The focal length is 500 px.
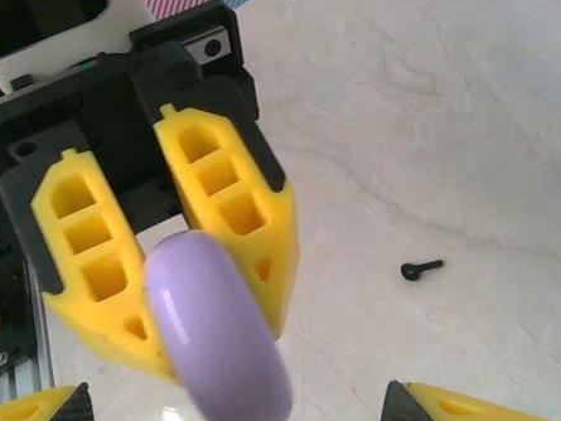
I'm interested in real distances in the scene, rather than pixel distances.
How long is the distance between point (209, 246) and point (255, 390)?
0.098ft

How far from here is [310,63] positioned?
1.922 ft

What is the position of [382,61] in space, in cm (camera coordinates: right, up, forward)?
(10.9, 16.1, 55.2)

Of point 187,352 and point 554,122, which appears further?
point 554,122

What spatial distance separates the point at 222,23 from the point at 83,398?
123 mm

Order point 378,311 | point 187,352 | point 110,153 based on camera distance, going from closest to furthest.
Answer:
point 187,352
point 110,153
point 378,311

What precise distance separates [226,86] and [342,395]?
0.299m

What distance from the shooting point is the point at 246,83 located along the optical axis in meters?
0.168

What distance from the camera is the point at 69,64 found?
0.149 meters

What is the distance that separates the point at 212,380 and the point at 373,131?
439mm

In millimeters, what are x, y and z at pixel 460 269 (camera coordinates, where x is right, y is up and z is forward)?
(140, -46, 402)

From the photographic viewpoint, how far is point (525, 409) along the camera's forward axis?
1.110 ft

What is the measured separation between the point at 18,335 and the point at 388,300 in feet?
1.231

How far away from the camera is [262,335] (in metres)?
0.097

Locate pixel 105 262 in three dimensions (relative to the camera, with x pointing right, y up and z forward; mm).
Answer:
(-43, -13, 118)

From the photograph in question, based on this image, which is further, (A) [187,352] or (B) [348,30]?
(B) [348,30]

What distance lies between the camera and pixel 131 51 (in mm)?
155

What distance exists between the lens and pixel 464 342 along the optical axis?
1.218 ft

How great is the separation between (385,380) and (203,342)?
313 millimetres

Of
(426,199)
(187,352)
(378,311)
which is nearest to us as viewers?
(187,352)

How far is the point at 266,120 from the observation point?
55.8 centimetres

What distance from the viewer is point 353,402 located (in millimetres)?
370

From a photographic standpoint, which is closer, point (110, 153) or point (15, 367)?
point (110, 153)
